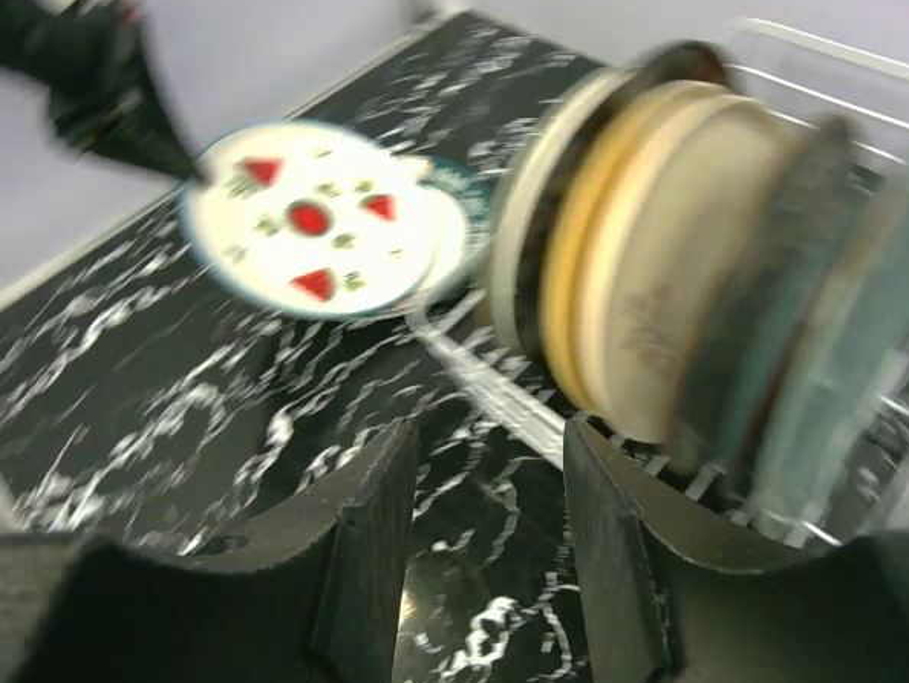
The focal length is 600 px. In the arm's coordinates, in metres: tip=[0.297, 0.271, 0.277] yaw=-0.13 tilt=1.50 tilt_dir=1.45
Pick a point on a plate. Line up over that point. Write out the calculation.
Plate: at (311, 222)
Spot straight below the gripper: (540, 642)
Error right in the image ≈ -0.166 m
Error up in the image ≈ 0.296 m
Image right, in the arm's axes = (cos(yaw), sin(yaw)) = (cos(-0.13), sin(-0.13)) = (0.992, -0.130)
Image up, in the arm's axes = (-sin(yaw), cos(yaw)) = (0.130, 0.992)
Move = error right × image right + error up × image up = -0.166 × (0.992, -0.130) + 0.296 × (0.130, 0.992) = (-0.126, 0.315) m
Goal = tip + move = (0.297, 0.271) + (-0.126, 0.315) = (0.171, 0.586) m
Length of the move = √((-0.126)² + 0.315²) = 0.339 m
Lined up before the move (within 0.02 m)? 0.339 ≥ 0.02, so no
